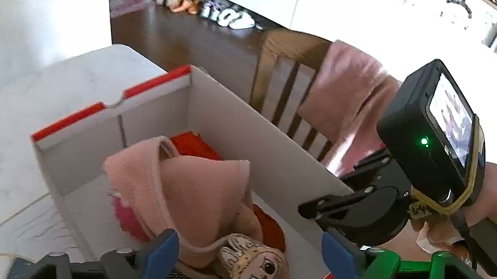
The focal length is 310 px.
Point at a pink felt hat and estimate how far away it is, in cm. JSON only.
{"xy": [200, 197], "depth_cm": 25.5}
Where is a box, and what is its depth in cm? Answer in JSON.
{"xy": [170, 104], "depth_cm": 37.0}
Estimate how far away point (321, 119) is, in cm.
70.2
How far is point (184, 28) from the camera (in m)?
2.147
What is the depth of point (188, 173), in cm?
25.3
